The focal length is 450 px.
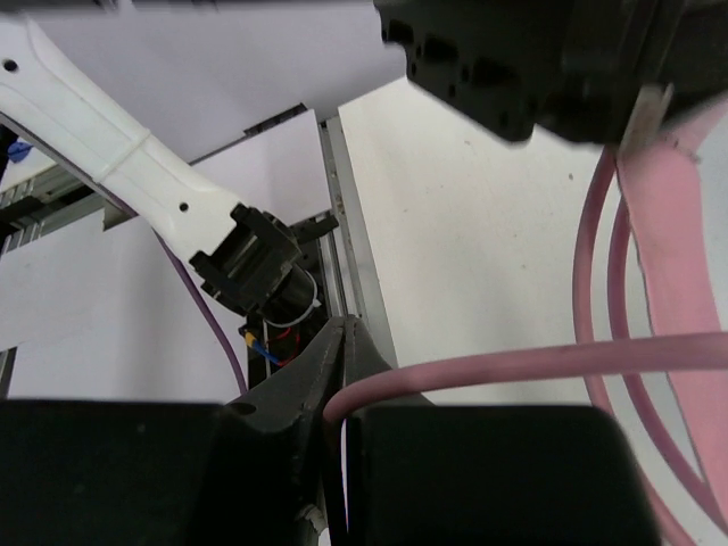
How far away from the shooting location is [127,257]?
24.75 inches

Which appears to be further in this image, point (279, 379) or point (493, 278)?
point (493, 278)

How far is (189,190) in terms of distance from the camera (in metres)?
0.321

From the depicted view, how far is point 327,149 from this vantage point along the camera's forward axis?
59.1cm

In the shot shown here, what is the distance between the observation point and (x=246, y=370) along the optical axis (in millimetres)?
466

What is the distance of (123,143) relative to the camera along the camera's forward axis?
0.960 feet

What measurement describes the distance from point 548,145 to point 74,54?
1.801 ft

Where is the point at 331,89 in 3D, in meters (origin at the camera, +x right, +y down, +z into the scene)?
(-0.045, -0.264, 0.615)

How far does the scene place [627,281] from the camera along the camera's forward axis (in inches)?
14.16

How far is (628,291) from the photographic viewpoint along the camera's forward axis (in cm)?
35.5

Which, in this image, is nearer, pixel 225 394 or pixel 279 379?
pixel 279 379

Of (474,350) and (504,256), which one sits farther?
(504,256)

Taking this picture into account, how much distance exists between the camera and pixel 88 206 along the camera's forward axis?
740mm

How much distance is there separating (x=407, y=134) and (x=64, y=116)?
0.357 meters

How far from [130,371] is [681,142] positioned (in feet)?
1.859

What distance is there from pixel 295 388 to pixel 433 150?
0.458m

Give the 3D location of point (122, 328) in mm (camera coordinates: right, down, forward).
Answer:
(-309, 62, 565)
